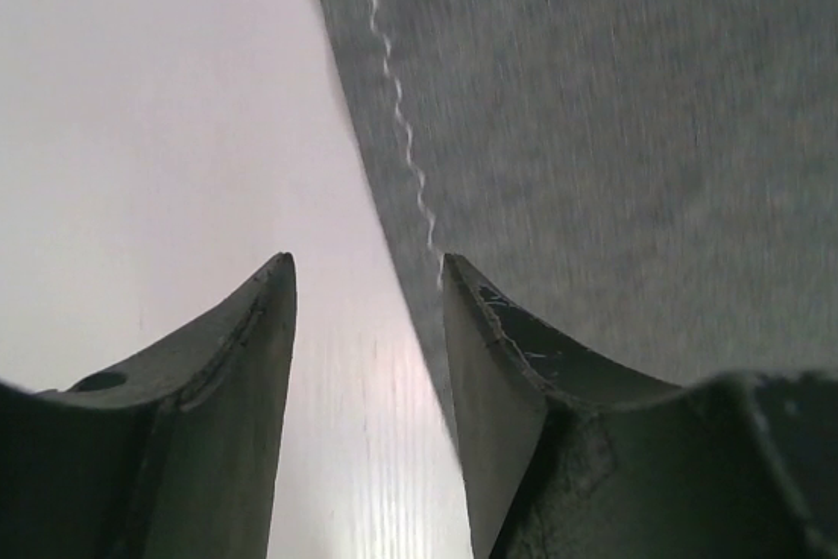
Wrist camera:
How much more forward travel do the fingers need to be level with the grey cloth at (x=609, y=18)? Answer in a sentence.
Projected onto the approach axis, the distance from the fingertips to the grey cloth comes to 14.3 cm.
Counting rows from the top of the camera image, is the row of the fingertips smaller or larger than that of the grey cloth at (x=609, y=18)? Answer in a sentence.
The row number is larger for the fingertips.
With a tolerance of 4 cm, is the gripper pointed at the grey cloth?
no
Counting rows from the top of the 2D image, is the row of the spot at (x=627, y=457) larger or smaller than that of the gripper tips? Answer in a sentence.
The row number is larger for the spot at (x=627, y=457).
